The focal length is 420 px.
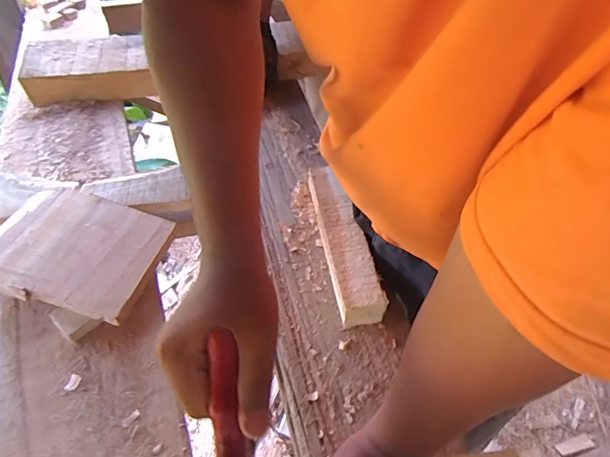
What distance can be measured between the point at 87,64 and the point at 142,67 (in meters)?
0.096

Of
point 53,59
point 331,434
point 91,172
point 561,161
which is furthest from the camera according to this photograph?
point 53,59

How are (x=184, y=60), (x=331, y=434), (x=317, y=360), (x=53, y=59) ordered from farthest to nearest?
(x=53, y=59), (x=317, y=360), (x=331, y=434), (x=184, y=60)

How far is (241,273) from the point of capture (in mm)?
289

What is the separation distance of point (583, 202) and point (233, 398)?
0.222 metres

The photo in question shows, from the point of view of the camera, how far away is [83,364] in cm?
46.1

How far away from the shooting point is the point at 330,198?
1.887ft

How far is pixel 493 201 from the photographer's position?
0.181 metres

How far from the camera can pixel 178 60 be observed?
31.6 cm

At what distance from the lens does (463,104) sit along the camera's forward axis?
17.2 cm

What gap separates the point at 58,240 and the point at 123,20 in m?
0.921

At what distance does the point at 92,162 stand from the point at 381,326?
20.01 inches

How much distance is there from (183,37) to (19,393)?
388 mm

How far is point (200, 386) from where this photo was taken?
0.879ft

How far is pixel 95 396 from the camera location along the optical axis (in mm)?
436

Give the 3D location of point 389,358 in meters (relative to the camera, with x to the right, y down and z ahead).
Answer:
(0.094, 0.145, 0.462)

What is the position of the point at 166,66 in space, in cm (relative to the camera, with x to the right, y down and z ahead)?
(-10.2, -12.1, 31.8)

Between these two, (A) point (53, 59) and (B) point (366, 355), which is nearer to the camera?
(B) point (366, 355)

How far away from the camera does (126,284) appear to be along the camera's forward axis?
481 mm

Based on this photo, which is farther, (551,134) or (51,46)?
(51,46)

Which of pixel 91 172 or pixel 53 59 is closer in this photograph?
pixel 91 172

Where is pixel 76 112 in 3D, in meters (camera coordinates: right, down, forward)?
(-0.398, -0.203, 0.756)

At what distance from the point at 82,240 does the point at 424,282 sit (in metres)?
0.406
